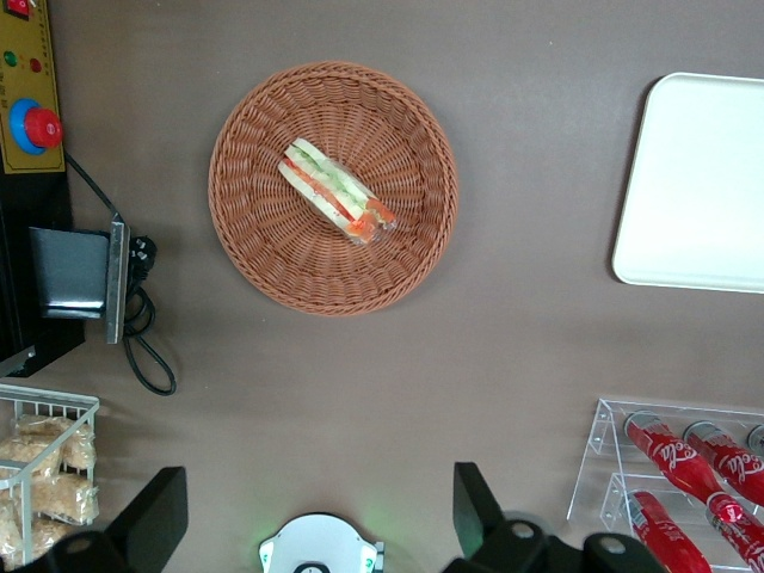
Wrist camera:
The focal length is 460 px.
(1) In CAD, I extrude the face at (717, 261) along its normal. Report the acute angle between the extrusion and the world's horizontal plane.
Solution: ~90°.
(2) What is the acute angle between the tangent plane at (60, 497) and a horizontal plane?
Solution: ~10°.
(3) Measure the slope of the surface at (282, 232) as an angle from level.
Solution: ~3°.
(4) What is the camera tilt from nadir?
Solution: ~15°.
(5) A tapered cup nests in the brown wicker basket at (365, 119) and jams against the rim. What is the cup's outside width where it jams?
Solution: ~27.4 centimetres.
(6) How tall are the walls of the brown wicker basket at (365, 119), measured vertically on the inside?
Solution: ~4.2 centimetres.
